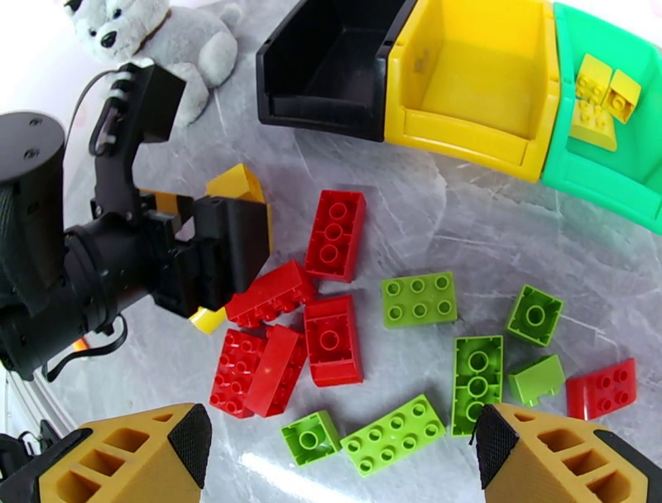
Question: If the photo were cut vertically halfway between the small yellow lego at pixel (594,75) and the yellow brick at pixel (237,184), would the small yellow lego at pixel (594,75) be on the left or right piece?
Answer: right

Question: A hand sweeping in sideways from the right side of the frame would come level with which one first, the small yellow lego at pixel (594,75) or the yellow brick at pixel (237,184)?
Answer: the small yellow lego

